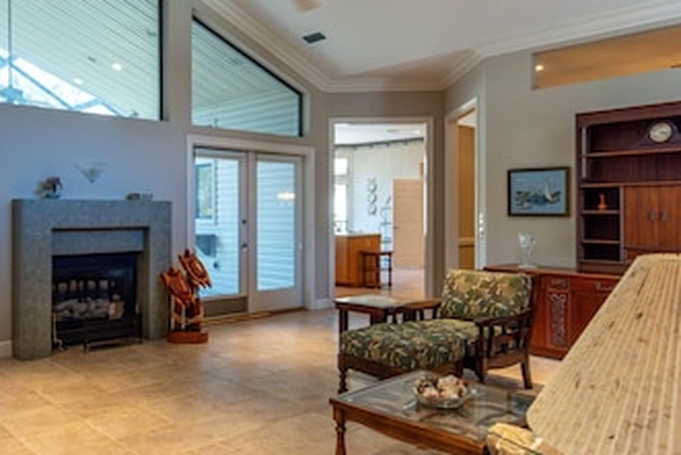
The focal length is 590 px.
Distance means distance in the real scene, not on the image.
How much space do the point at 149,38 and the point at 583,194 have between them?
15.2 ft

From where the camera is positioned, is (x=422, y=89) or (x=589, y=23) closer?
(x=589, y=23)

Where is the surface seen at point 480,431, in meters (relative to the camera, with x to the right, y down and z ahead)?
(0.56, 0.84, 2.61)

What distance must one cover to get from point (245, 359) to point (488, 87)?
3822 mm

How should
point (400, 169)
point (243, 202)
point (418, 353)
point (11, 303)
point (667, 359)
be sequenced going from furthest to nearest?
1. point (400, 169)
2. point (243, 202)
3. point (11, 303)
4. point (418, 353)
5. point (667, 359)

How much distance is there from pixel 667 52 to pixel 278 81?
13.5 feet

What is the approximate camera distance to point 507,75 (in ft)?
21.2

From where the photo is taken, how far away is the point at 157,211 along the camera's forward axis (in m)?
5.83

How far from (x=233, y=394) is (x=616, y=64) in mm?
4919

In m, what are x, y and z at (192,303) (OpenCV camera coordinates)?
(-1.54, 0.78, 5.92)

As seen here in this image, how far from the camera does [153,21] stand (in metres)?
6.26

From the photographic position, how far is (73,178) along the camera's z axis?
5360mm

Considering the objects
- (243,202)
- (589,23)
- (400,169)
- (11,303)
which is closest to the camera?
(11,303)

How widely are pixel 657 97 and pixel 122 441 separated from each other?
16.8 feet

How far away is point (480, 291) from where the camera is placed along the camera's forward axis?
15.2 feet

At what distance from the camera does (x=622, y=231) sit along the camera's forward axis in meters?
5.56

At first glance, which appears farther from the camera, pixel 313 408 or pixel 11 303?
pixel 11 303

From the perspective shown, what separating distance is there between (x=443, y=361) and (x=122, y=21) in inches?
188

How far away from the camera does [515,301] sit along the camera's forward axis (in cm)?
450

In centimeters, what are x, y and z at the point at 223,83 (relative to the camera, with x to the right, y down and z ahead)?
(-146, -177, 705)

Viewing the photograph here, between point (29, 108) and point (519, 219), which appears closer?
point (29, 108)

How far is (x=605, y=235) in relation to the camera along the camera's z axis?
19.6 ft

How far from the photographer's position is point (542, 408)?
0.89m
